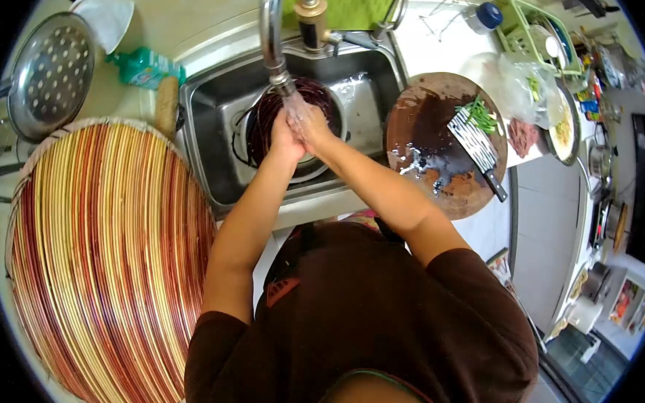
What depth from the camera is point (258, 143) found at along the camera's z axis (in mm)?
639

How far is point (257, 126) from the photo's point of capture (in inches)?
24.86

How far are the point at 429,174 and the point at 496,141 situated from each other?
9.62 inches

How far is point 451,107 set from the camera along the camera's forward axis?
0.46 meters

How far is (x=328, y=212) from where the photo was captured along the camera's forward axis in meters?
0.56

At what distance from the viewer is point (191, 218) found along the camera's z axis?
0.47 m

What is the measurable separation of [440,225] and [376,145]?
468 mm

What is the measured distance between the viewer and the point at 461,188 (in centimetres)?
50.6

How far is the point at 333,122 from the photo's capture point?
64.7cm

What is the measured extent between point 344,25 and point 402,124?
0.29 meters

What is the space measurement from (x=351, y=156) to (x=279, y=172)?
0.13m

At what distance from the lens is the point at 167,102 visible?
0.42 m

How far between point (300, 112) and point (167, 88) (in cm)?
35.7

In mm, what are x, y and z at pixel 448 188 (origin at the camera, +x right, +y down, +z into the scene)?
(317, -29, 508)

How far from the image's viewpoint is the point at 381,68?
62.4 cm

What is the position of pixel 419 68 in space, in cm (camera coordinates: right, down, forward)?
(25.9, -35.1, 48.3)

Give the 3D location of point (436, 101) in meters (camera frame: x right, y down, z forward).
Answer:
(0.277, -0.240, 0.460)
